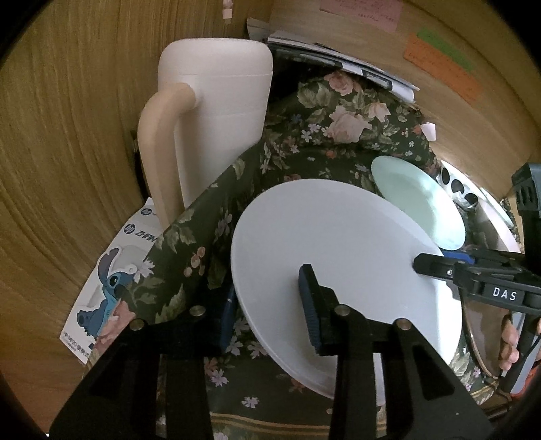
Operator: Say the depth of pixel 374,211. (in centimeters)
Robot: 18.2 centimetres
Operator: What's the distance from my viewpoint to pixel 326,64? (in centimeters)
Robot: 18.1 centimetres
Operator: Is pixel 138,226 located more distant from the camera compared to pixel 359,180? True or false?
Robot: false
